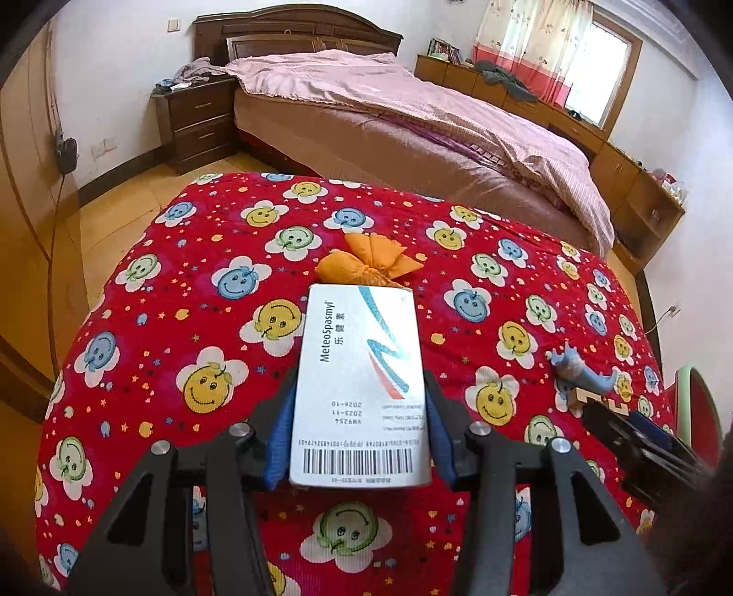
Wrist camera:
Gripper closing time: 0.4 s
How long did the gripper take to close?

The gripper took 0.4 s to close.

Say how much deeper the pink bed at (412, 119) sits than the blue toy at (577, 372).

Approx. 64.8 cm.

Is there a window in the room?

Yes, there is.

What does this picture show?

A gripper holds a white box above a red cloth with a smiley flower pattern, in a bedroom with a bed and wooden furniture behind.

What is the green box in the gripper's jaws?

The box is white, not green; it looks like a medicine box.

